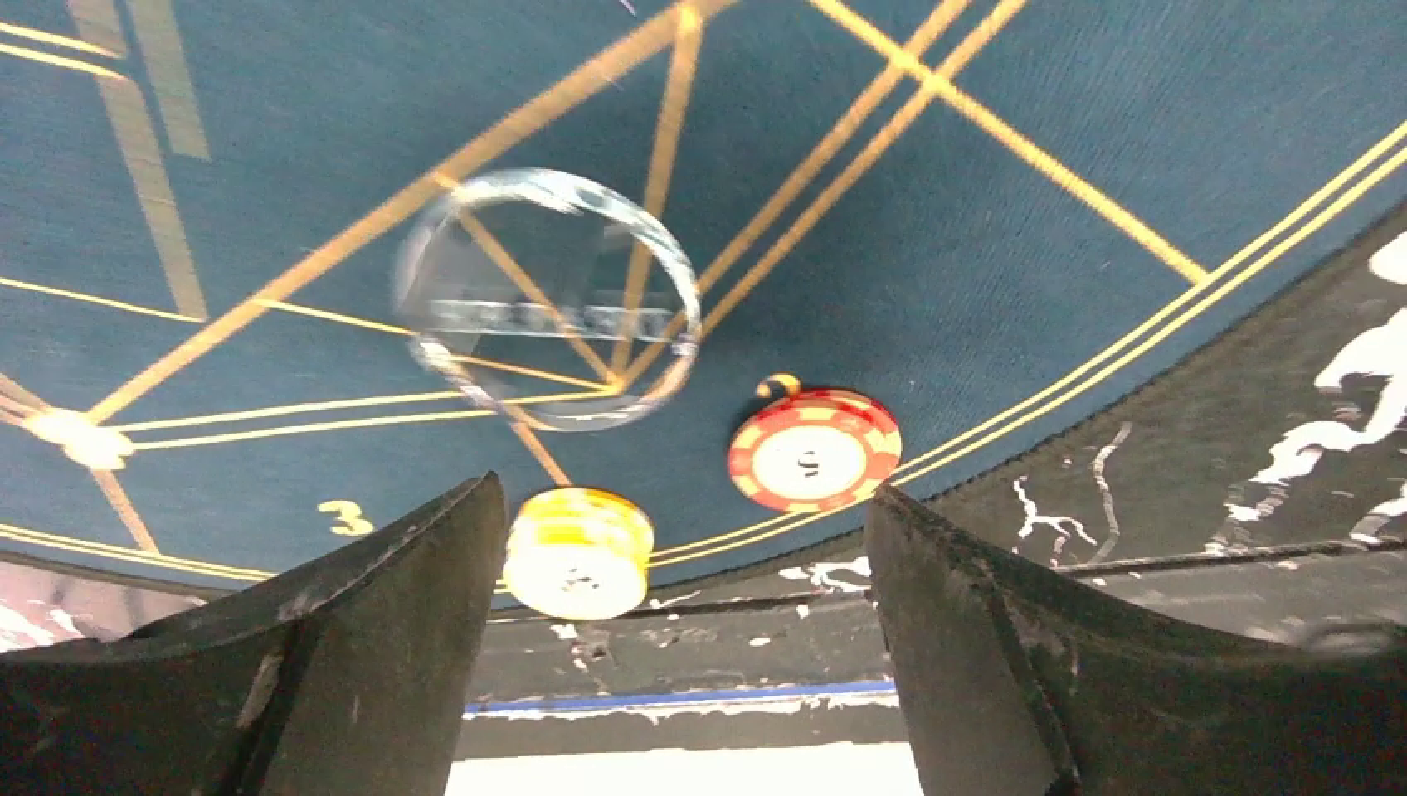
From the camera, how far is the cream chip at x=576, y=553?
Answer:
201 millimeters
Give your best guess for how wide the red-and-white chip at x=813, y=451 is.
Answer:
44 millimeters
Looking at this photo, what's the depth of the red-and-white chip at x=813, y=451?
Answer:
181 millimeters
